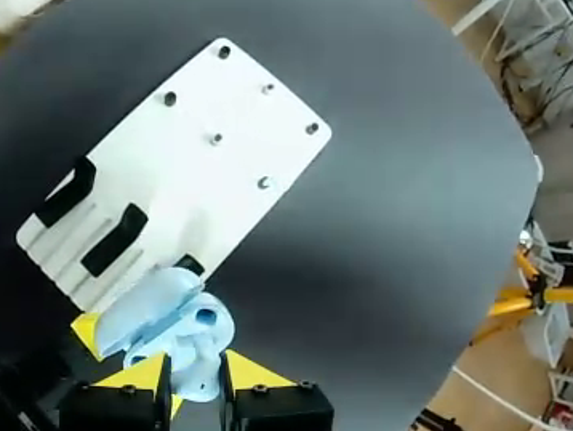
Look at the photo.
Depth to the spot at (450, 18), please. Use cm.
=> 171.7 cm
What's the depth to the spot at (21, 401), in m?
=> 0.101 m
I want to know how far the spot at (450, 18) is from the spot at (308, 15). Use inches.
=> 78.0 in
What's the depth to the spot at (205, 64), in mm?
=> 318 mm
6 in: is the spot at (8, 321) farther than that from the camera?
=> Yes
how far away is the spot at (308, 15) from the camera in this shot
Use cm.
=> 37.9 cm
